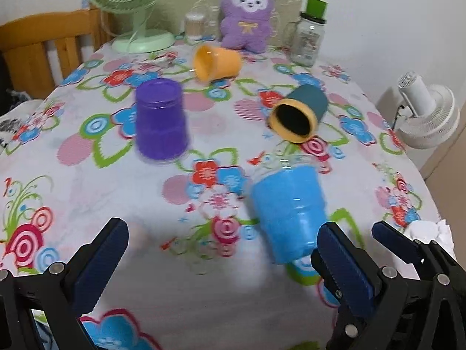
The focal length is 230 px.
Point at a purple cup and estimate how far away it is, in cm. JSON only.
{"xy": [159, 118], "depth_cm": 22.5}
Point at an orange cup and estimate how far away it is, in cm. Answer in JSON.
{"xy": [215, 62], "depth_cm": 36.8}
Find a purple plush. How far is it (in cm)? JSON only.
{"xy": [247, 14], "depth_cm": 50.2}
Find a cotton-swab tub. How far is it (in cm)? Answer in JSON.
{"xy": [195, 25], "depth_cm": 56.9}
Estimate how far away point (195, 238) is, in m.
0.202
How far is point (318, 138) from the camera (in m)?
0.331
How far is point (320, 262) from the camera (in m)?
0.129
